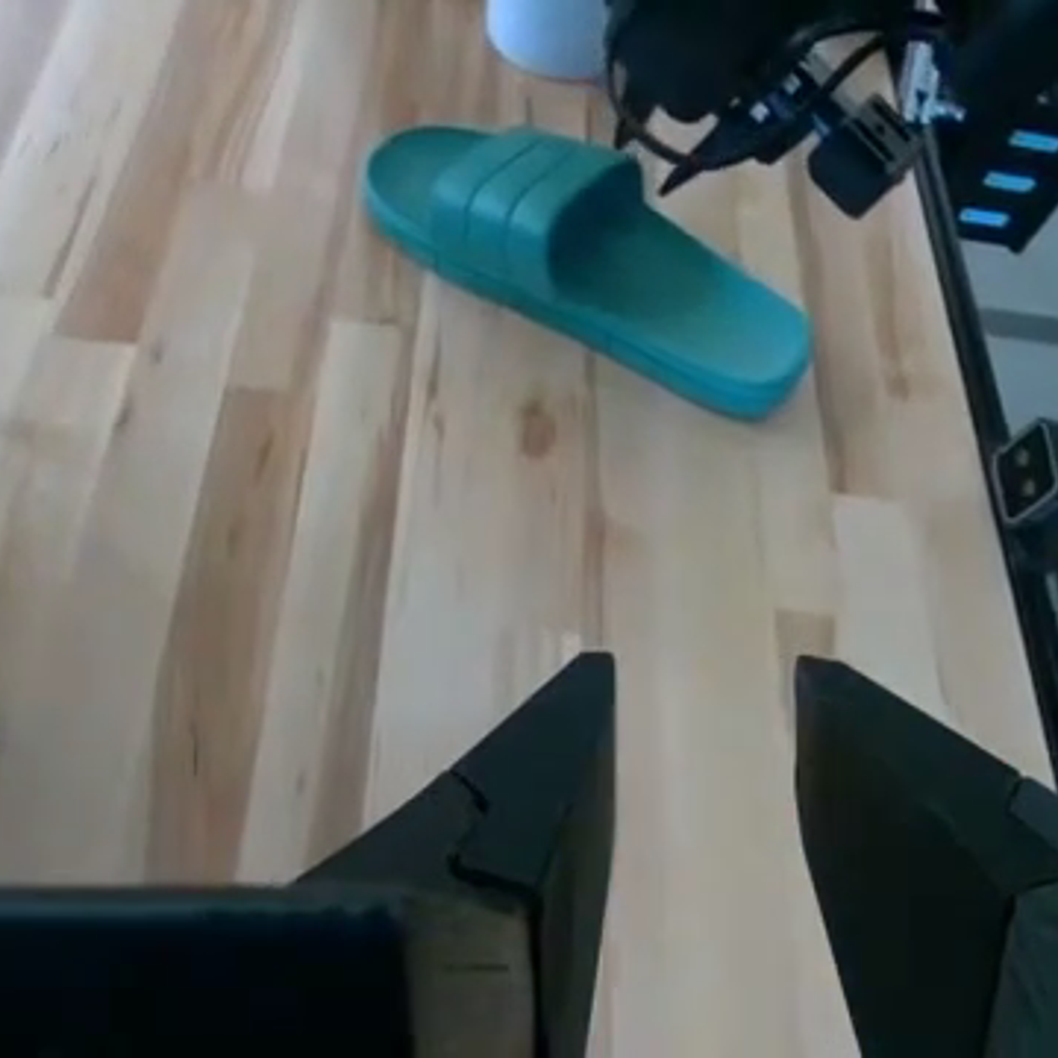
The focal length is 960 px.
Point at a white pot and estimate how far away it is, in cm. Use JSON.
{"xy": [556, 45], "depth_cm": 60.6}
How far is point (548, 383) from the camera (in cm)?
50.8
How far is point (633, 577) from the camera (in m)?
0.465
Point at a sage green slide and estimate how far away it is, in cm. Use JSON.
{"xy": [512, 207], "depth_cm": 48.4}
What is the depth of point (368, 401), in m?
0.478
